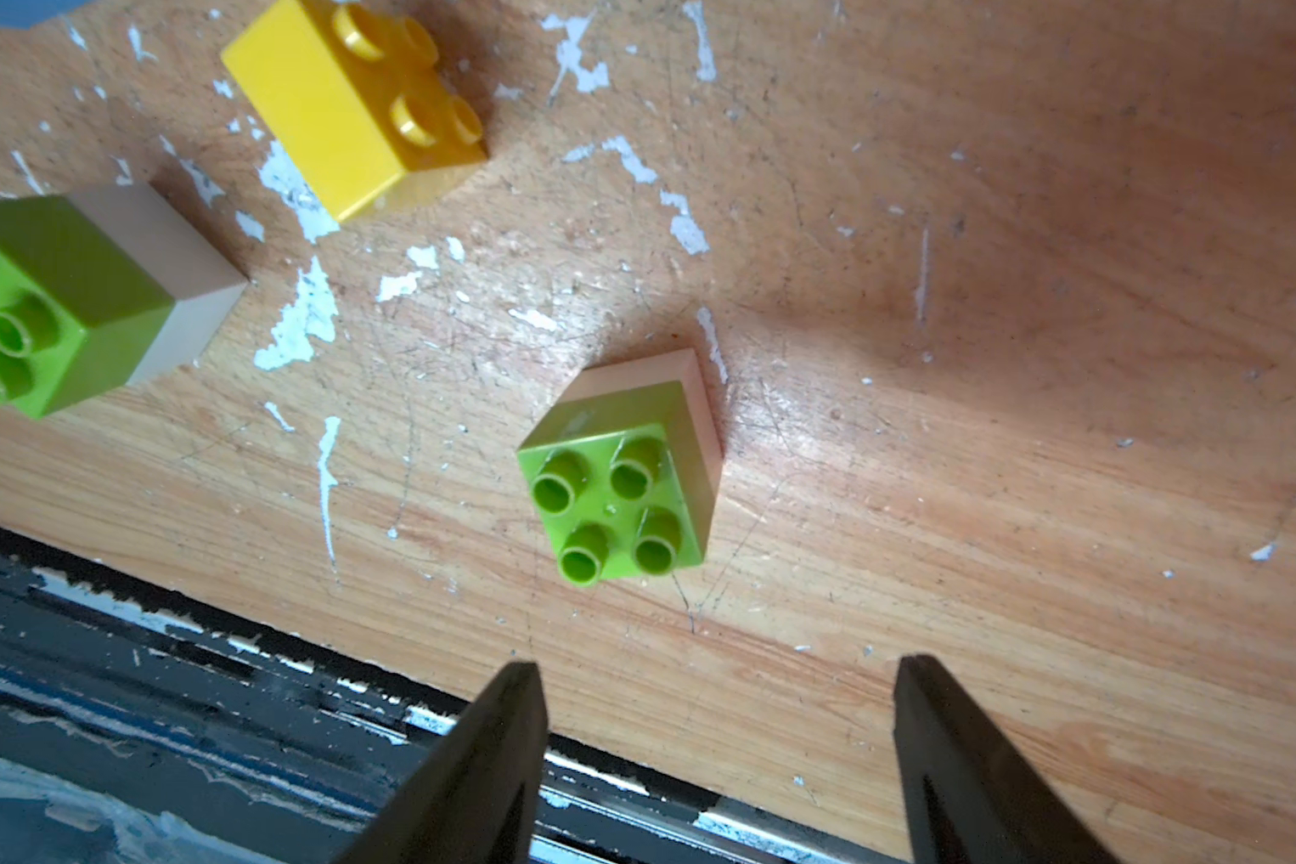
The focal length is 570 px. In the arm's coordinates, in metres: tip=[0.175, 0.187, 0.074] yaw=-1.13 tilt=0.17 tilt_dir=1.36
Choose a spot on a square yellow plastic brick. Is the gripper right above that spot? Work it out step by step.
Square yellow plastic brick: pixel (331, 67)
Where the gripper would land: (754, 477)
Error right in the image ≈ -0.074 m
Error up in the image ≈ 0.090 m
Image right, in the arm's axes = (cos(yaw), sin(yaw)) = (cos(-1.13), sin(-1.13)) = (0.427, -0.904)
Image up, in the arm's axes = (-sin(yaw), cos(yaw)) = (0.904, 0.427)
Move = error right * image right + error up * image up = -0.074 * (0.427, -0.904) + 0.090 * (0.904, 0.427) = (0.050, 0.105) m
New position = tip + move = (0.175, 0.187) + (0.050, 0.105) = (0.225, 0.292) m
Length of the move = sqrt(0.050^2 + 0.105^2) = 0.116 m
Lined up (within 0.02 m)? 0.116 >= 0.02, so no
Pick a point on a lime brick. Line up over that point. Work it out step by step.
Lime brick: pixel (42, 307)
Where the gripper would land: (754, 477)
Error right in the image ≈ -0.142 m
Error up in the image ≈ 0.050 m
Image right, in the arm's axes = (cos(yaw), sin(yaw)) = (cos(-1.13), sin(-1.13)) = (0.427, -0.904)
Image up, in the arm's axes = (-sin(yaw), cos(yaw)) = (0.904, 0.427)
Move = error right * image right + error up * image up = -0.142 * (0.427, -0.904) + 0.050 * (0.904, 0.427) = (-0.015, 0.150) m
New position = tip + move = (0.175, 0.187) + (-0.015, 0.150) = (0.160, 0.337) m
Length of the move = sqrt((-0.015)^2 + 0.150^2) = 0.151 m
Lined up to begin with (within 0.02 m)? 0.151 >= 0.02, so no
